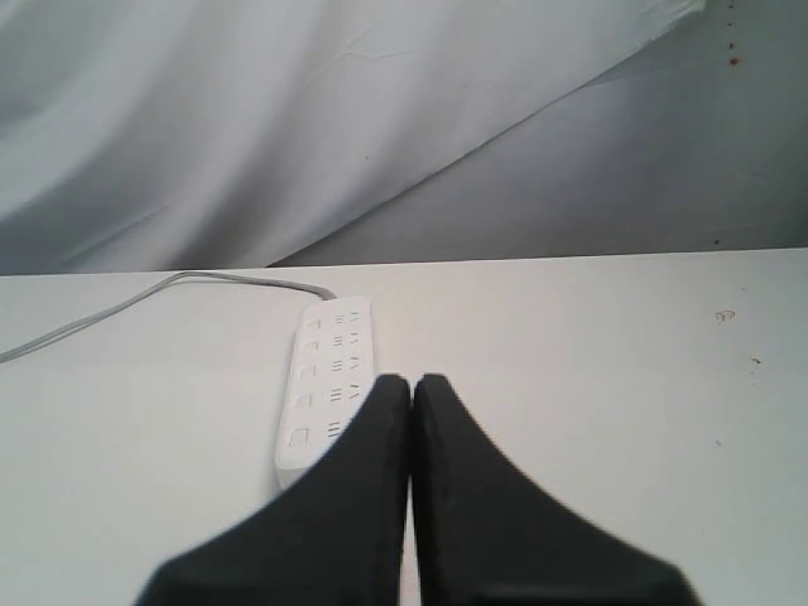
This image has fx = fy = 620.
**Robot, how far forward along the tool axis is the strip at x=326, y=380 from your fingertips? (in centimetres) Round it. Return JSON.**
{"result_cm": 34}

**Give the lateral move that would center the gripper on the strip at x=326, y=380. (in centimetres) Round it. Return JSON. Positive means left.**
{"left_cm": 6}

